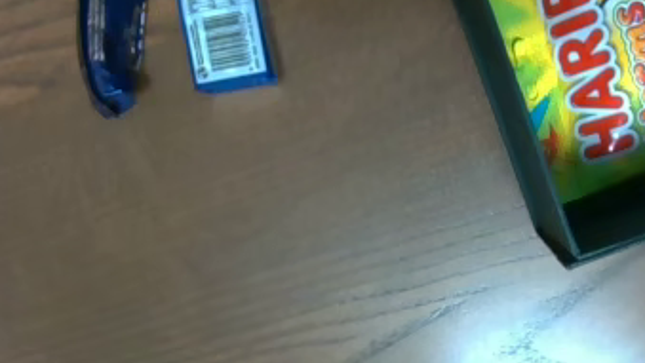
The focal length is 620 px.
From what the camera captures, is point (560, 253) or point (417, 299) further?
point (417, 299)

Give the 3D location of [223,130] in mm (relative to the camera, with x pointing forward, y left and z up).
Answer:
(329, 49, 26)

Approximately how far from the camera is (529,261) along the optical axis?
0.992 feet

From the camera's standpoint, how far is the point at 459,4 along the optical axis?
297 mm

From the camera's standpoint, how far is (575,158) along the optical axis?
11.12 inches

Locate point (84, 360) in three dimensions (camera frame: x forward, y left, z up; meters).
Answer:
(0.356, 0.130, -0.099)

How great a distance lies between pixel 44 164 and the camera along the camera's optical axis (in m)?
0.35

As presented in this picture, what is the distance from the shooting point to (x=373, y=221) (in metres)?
0.32

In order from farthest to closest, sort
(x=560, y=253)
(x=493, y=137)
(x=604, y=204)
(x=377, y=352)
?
(x=377, y=352)
(x=493, y=137)
(x=604, y=204)
(x=560, y=253)

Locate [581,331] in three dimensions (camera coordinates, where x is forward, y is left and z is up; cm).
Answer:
(30.0, -13.3, -7.7)

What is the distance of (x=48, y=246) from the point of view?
1.162 feet

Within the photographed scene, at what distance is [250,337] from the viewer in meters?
0.34

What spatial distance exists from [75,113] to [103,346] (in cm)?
12.7

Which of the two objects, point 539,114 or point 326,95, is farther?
point 326,95

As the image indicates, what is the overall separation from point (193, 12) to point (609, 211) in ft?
0.69

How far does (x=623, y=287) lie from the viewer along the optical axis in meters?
0.29

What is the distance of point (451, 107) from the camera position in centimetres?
30.4

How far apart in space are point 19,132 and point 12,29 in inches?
2.10

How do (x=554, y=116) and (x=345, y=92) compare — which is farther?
(x=345, y=92)

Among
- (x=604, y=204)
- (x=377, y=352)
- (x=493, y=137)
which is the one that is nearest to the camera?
(x=604, y=204)

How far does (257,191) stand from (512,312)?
0.479 feet

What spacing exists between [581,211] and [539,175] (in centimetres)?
5.4
